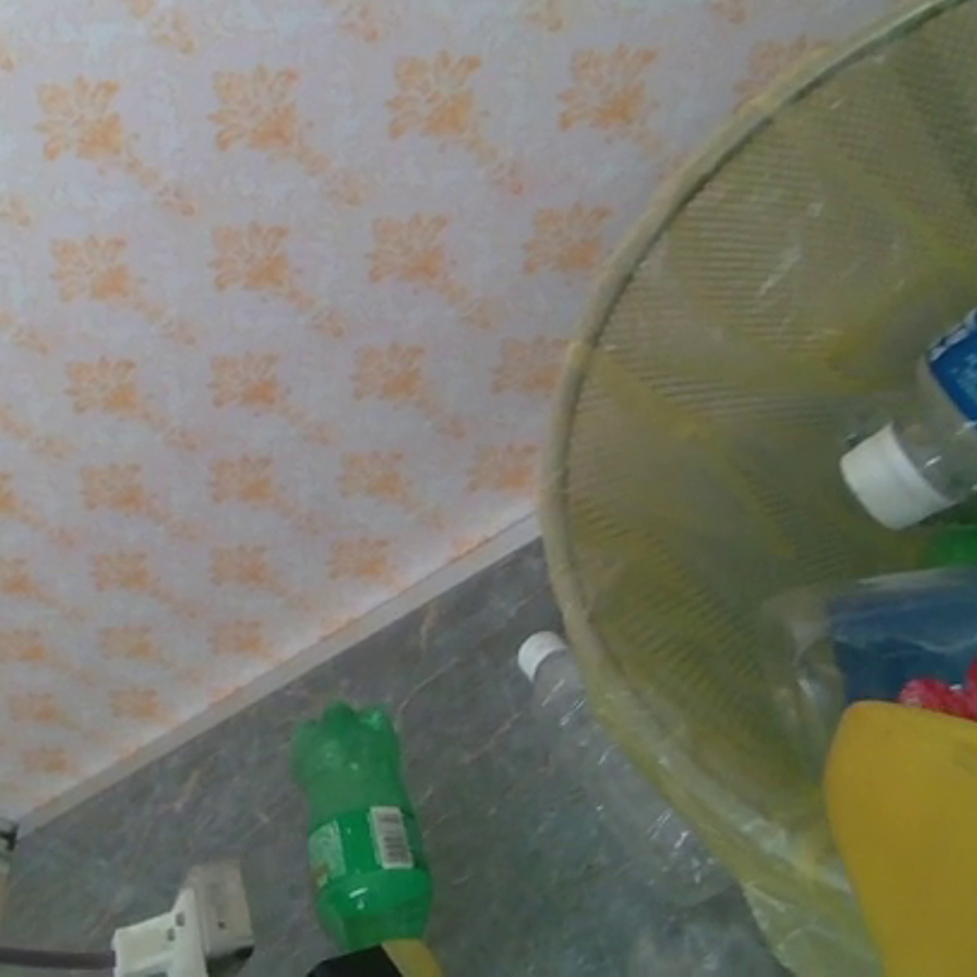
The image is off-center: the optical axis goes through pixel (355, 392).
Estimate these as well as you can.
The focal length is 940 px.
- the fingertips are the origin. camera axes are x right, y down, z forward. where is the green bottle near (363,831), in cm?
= (0.4, 19.6, 39.9)
